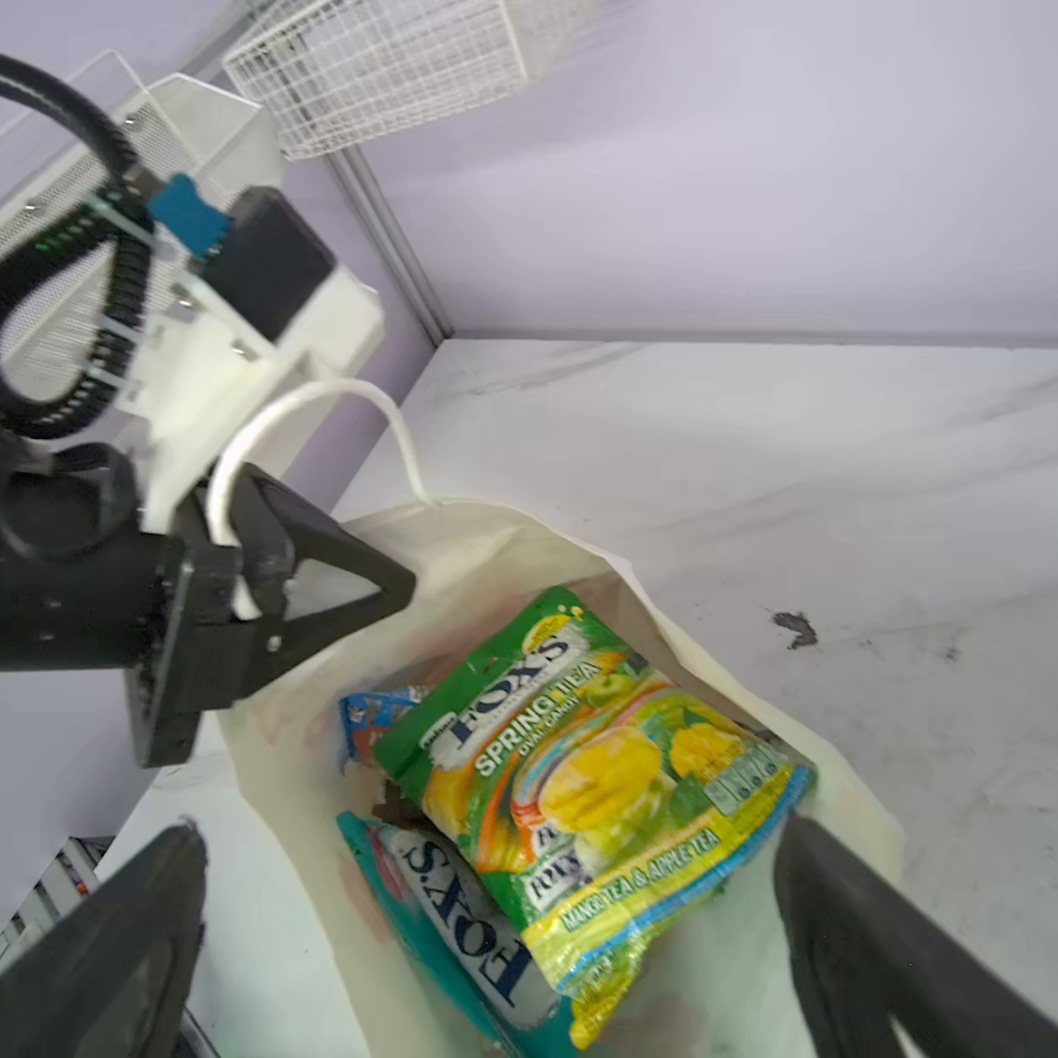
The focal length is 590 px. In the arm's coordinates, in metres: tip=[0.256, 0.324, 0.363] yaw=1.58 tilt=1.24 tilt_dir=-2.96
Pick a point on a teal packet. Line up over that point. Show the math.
Teal packet: at (452, 927)
Where the gripper would land: (754, 1007)
Gap right in the image ≈ -0.096 m
Gap up in the image ≈ 0.020 m
Image right, in the arm's axes = (cos(yaw), sin(yaw)) = (cos(1.58), sin(1.58)) = (-0.009, 1.000)
Image up, in the arm's axes = (-sin(yaw), cos(yaw)) = (-1.000, -0.009)
Move = gap right * image right + gap up * image up = -0.096 * (-0.009, 1.000) + 0.020 * (-1.000, -0.009) = (-0.019, -0.096) m
Goal = tip + move = (0.256, 0.324) + (-0.019, -0.096) = (0.237, 0.228) m
Length of the move = sqrt((-0.019)^2 + (-0.096)^2) = 0.098 m
Already lined up (within 0.02 m)? 0.098 >= 0.02, so no
